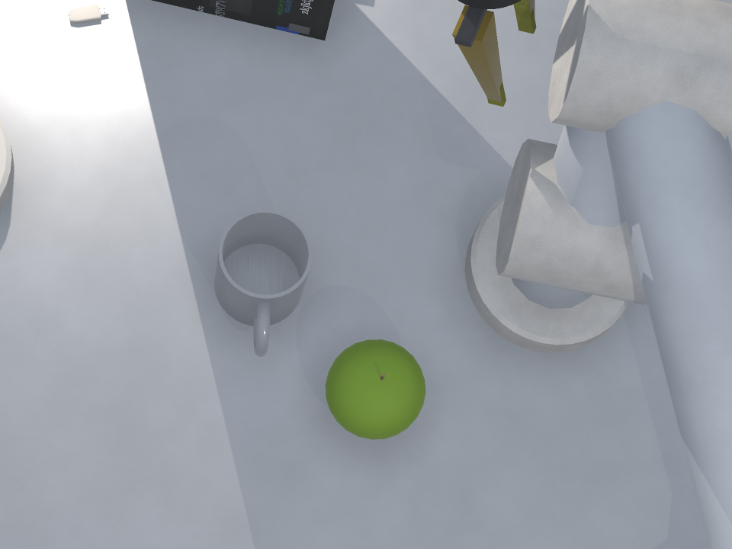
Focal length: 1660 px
Q1. Compute the depth of the point at (370,518) in camera coordinates. Use metres.
A1. 1.35

Q2. Compute the depth of the plug near (87,14) in camera coordinates. Use metres.
A2. 1.44

Q3. Compute the depth of the point at (601,124) in camera coordinates. Use metres.
A3. 1.17

Q4. Compute the depth of the point at (401,9) in camera coordinates. Use metres.
A4. 1.49

Q5. Compute the depth of the point at (259,214) in camera coordinates. Use metres.
A5. 1.33

Q6. Compute the depth of the point at (701,381) in camera coordinates. Use metres.
A6. 1.14

